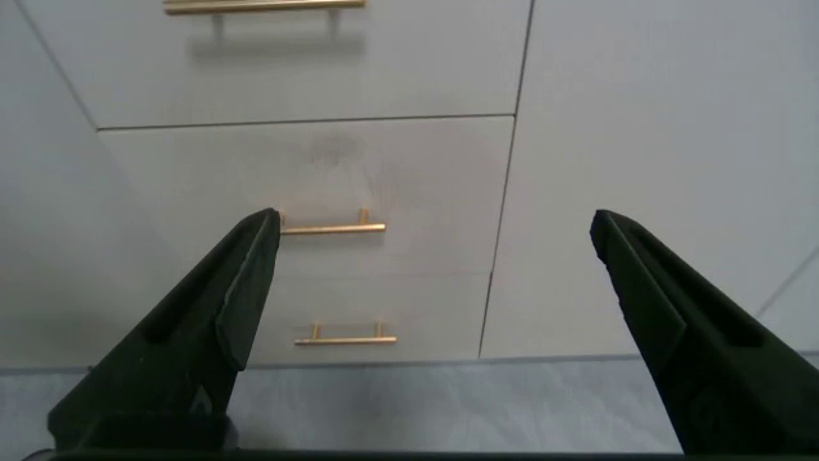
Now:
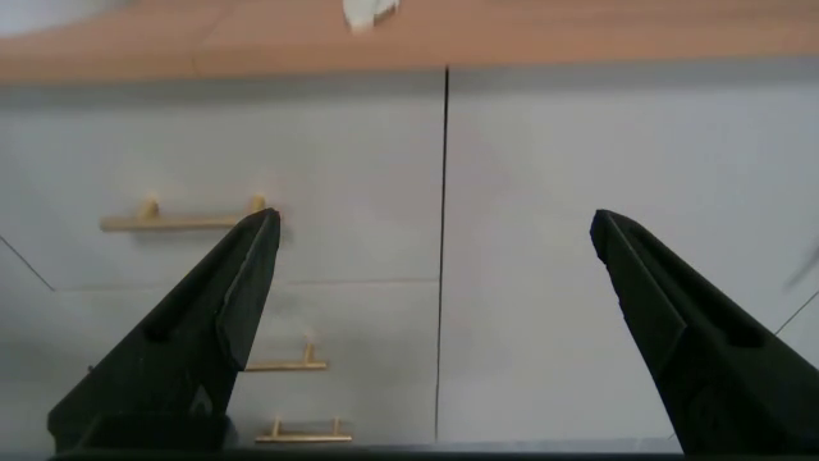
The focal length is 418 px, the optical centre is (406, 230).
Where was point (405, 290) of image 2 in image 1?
[474, 138]
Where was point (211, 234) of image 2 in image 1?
[280, 46]
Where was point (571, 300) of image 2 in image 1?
[644, 160]
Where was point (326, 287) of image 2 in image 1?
[393, 131]
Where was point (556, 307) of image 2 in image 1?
[626, 172]
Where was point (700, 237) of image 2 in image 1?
[796, 67]
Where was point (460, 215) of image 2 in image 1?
[549, 26]
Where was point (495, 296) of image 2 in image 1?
[567, 152]
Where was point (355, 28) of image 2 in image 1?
out of view
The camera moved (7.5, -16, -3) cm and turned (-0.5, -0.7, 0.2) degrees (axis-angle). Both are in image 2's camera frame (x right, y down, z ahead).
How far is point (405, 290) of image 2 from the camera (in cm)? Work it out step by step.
Match in image 1: (474, 138)
Lens distortion: small
Without the rotation = (474, 138) rotated by (0.5, 0.7, -0.2) degrees = (479, 134)
Parallax in y = 134 − 290 = -156 px
Pixels from centre = 134 − 230 = -96 px
Depth = (focal length × move down − pixels from centre × move ahead) ÷ parallax = (418 × (-16) − (-96) × (-3)) ÷ (-156) = (-6688 − 288) ÷ (-156) = -6976 ÷ (-156) = 44.7 cm
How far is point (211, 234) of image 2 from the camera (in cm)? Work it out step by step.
Match in image 1: (280, 46)
Lens distortion: small
Without the rotation = (280, 46) rotated by (0.5, 0.7, -0.2) degrees = (284, 43)
Parallax in y = 43 − 234 = -191 px
Pixels from centre = 43 − 230 = -187 px
Depth = (focal length × move down − pixels from centre × move ahead) ÷ parallax = (418 × (-16) − (-187) × (-3)) ÷ (-191) = (-6688 − 561) ÷ (-191) = -7249 ÷ (-191) = 38.0 cm
